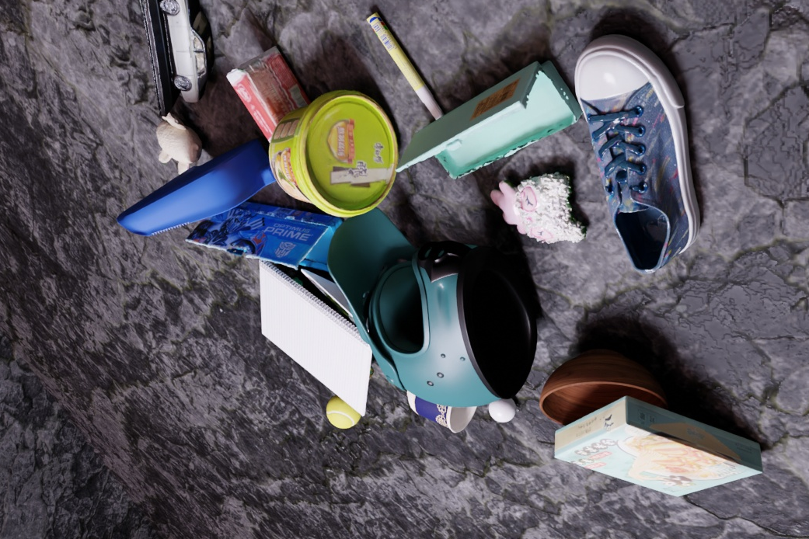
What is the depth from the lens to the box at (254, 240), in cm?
107.8
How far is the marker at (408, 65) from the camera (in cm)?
78.6
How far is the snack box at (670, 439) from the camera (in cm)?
86.7
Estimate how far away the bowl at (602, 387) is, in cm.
86.9
